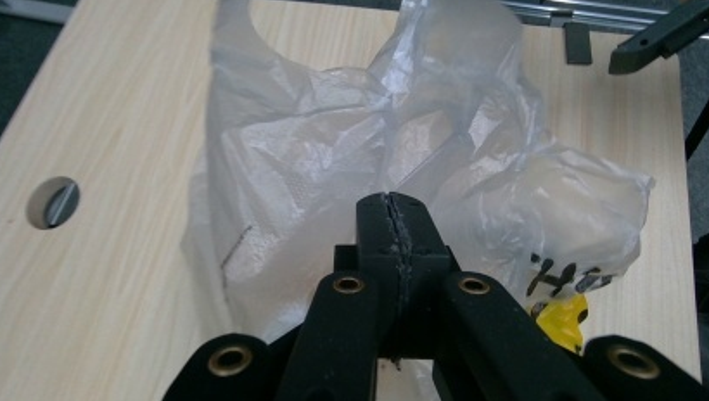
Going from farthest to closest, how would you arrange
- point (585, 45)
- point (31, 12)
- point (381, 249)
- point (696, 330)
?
point (31, 12) → point (585, 45) → point (696, 330) → point (381, 249)

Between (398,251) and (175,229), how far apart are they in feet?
0.910

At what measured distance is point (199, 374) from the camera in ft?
0.180

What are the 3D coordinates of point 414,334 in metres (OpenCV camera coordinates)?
(0.013, 0.030, 0.083)

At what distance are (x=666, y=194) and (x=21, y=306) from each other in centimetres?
51.9

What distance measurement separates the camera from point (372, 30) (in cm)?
36.3

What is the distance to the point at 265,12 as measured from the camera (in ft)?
1.249

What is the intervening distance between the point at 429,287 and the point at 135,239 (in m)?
0.305

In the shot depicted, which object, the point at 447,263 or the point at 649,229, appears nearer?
the point at 447,263

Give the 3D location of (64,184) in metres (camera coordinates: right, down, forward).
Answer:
(-0.263, -0.015, 0.338)

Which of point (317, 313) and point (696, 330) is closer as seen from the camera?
point (317, 313)

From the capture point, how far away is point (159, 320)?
0.289 meters

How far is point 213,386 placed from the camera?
0.173 ft

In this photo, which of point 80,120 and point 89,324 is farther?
point 80,120

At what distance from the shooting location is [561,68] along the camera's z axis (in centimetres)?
33.1

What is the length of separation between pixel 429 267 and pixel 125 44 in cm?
42.9

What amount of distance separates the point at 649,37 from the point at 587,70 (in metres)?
0.180

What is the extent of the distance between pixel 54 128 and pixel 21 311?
0.169 m

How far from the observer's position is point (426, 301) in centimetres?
8.3

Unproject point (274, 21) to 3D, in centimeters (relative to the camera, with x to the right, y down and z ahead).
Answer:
(-8.1, -18.0, 37.6)

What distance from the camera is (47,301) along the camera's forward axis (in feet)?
0.988

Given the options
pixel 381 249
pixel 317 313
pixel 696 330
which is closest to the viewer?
pixel 317 313

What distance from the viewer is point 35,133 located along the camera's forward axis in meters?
0.356
